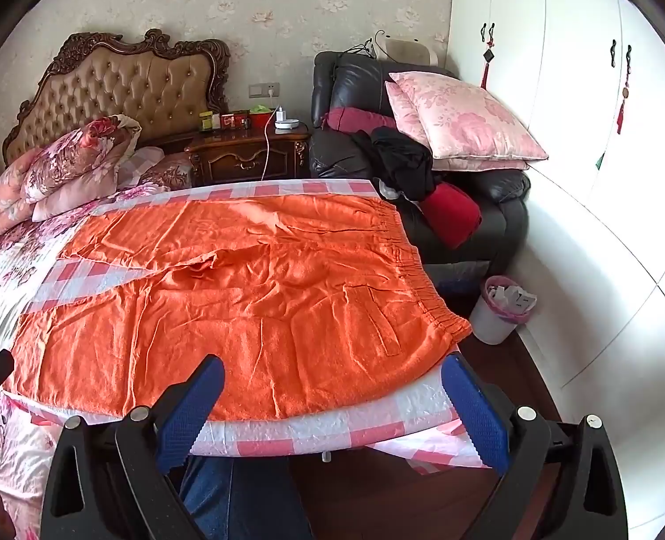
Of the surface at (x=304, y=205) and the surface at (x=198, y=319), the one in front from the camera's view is the surface at (x=198, y=319).
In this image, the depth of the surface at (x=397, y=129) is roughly 104.3 centimeters.
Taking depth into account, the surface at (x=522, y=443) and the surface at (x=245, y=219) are 52.1 centimeters apart.
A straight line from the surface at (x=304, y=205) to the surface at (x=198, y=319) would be 30.4 centimeters long.
